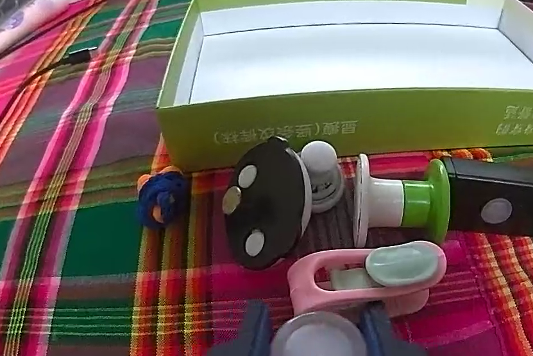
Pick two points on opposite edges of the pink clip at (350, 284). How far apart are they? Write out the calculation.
Real size ≈ 4.7 cm
Edges: (290, 290), (443, 275)
Size in the image = √((443 - 290)² + (290 - 275)²) = 154 px
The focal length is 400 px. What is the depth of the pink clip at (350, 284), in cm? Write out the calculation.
Distance from the camera = focal length × real size / size in the image = 400 × 4.7 / 154 = 12.2 cm
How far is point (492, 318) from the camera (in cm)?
12.6
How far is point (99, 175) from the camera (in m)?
0.17
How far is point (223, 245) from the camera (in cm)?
14.8
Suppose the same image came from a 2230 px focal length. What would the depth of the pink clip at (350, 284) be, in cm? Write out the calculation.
Distance from the camera = focal length × real size / size in the image = 2230 × 4.7 / 154 = 68.1 cm
